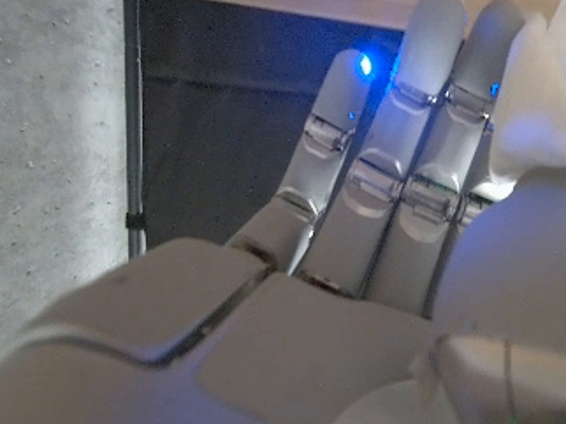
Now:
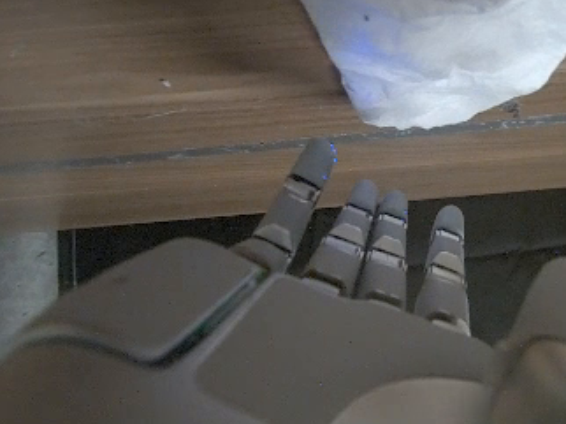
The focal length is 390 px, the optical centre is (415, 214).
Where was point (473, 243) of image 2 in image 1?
hidden
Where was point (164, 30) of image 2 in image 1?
out of view
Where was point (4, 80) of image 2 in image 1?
out of view
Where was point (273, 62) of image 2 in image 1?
out of view
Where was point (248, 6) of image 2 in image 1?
out of view
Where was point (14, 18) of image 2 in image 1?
out of view
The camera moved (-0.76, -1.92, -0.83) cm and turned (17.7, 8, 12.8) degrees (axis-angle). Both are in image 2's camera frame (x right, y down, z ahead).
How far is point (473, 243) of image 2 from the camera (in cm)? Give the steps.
Same point in image 1: hidden, so can't triangulate
Estimated depth ≈ 53.6 cm
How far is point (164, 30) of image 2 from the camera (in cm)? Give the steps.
Same point in image 1: out of view, so can't triangulate
Estimated depth ≈ 16.5 cm
